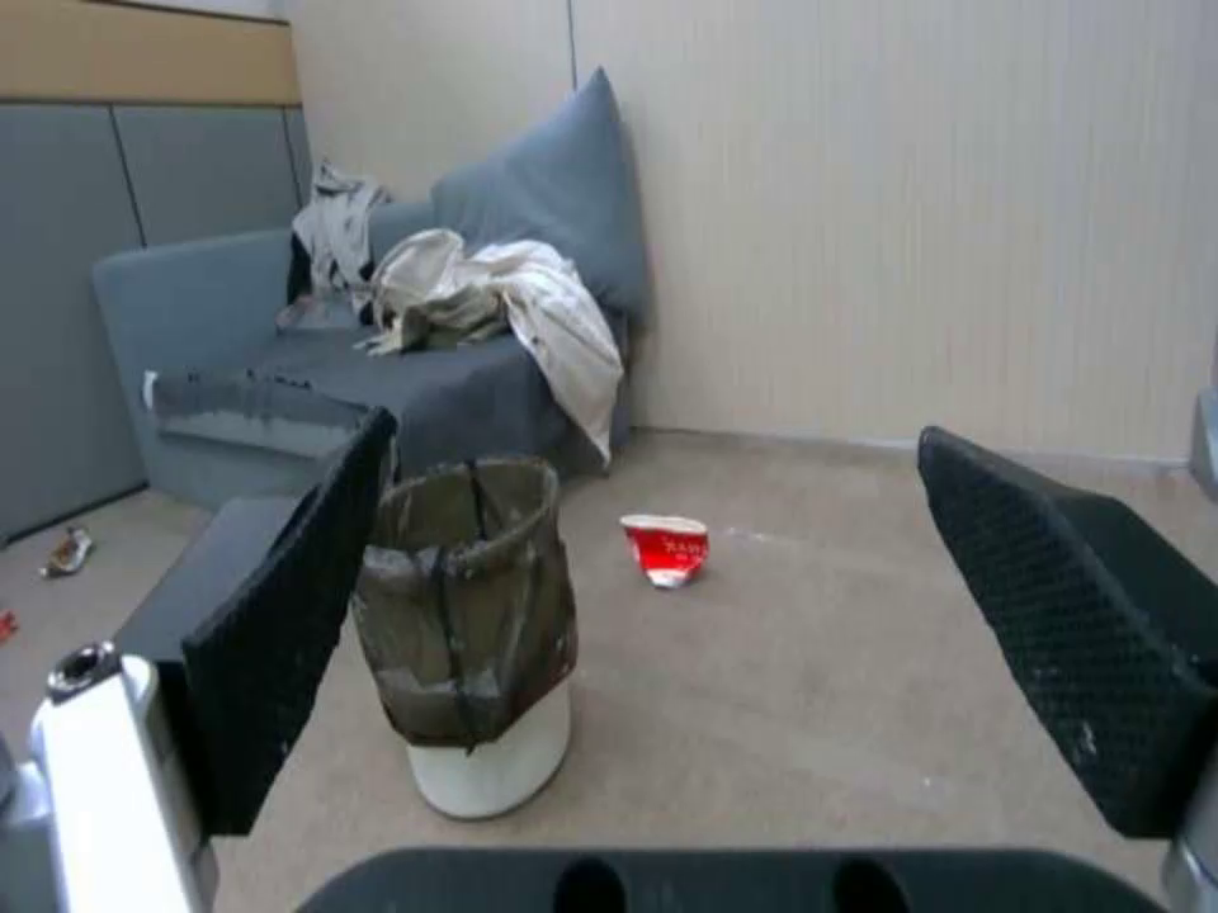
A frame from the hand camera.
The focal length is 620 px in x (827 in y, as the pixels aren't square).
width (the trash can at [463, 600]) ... 224 mm
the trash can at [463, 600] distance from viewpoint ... 605 mm
